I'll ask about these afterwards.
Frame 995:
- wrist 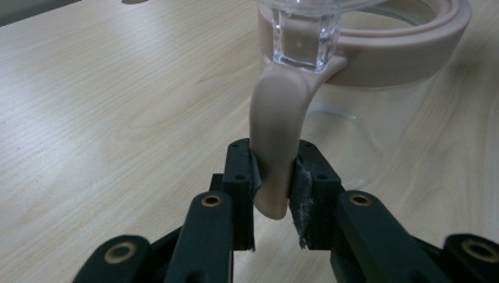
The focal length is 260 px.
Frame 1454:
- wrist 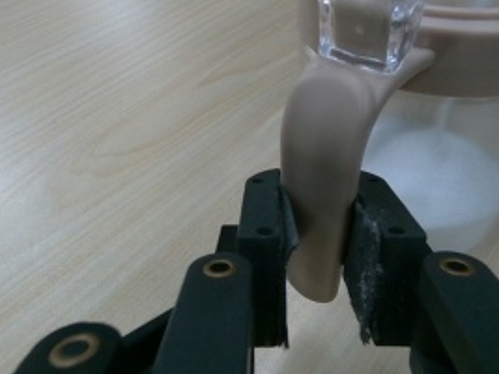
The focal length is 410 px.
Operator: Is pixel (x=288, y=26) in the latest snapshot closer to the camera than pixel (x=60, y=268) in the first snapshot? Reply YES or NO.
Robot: NO
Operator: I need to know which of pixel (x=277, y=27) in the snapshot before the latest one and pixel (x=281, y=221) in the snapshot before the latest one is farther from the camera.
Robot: Pixel (x=281, y=221) in the snapshot before the latest one
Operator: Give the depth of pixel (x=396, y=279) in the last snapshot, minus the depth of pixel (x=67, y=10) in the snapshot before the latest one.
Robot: -0.301 meters
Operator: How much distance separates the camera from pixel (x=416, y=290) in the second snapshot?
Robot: 0.074 meters
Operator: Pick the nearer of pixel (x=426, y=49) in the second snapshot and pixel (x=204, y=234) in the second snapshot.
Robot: Pixel (x=426, y=49) in the second snapshot
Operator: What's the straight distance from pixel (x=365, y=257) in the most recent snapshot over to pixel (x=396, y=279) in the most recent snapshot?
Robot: 0.007 meters
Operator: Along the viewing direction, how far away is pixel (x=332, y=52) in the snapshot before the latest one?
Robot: 0.064 meters
